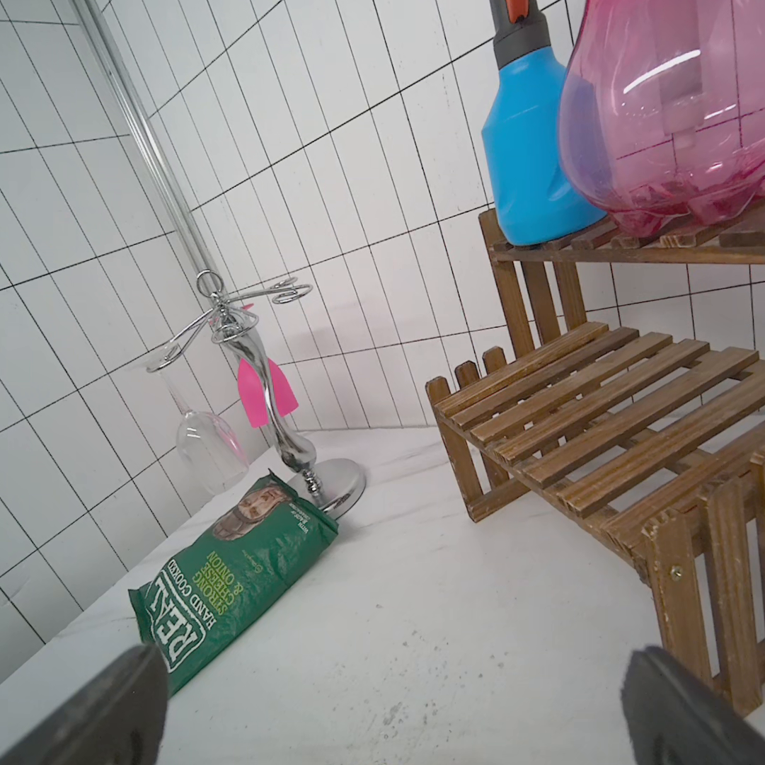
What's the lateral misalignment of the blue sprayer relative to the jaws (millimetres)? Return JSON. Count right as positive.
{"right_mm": 112}
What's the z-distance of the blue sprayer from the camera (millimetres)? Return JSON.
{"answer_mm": 380}
